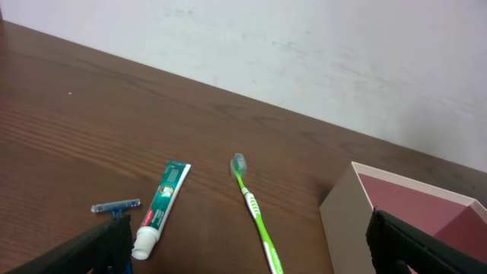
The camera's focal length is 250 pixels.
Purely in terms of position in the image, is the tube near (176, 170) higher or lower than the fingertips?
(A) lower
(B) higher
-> (B) higher
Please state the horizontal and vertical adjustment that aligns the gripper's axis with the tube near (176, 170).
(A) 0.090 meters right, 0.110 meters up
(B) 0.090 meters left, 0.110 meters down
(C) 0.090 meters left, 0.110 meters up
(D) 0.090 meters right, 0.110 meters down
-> (B) 0.090 meters left, 0.110 meters down
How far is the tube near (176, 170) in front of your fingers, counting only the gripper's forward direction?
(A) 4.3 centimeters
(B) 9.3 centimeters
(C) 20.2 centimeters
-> (C) 20.2 centimeters
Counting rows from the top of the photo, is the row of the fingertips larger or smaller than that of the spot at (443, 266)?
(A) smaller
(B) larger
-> (A) smaller
